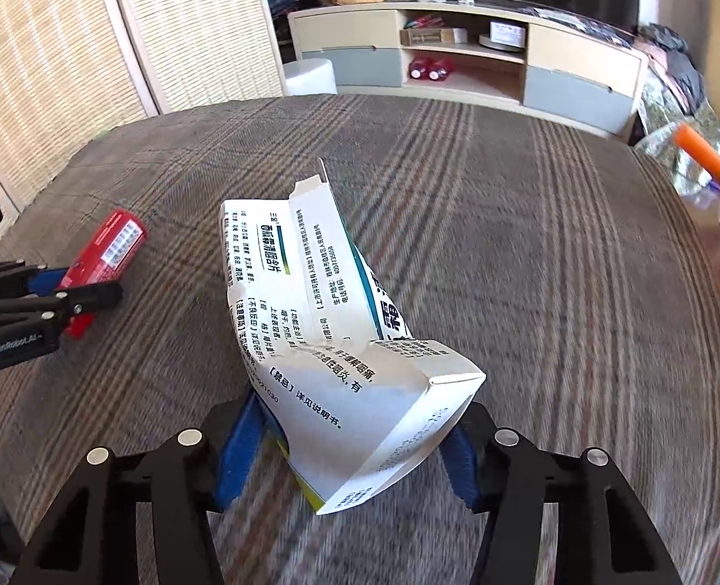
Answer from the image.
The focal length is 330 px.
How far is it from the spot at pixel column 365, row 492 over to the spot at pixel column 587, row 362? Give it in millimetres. about 120 mm
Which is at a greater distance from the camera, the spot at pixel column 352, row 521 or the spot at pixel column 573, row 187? the spot at pixel column 573, row 187
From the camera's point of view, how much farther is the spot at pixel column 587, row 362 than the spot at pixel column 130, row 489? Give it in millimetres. about 76 mm
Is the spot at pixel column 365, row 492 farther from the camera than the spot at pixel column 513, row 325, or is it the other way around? the spot at pixel column 513, row 325
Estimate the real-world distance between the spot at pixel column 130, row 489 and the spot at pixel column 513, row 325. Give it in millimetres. about 164 mm
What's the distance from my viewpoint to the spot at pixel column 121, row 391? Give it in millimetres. about 144 mm
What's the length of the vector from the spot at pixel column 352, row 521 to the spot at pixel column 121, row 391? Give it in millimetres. about 141 mm
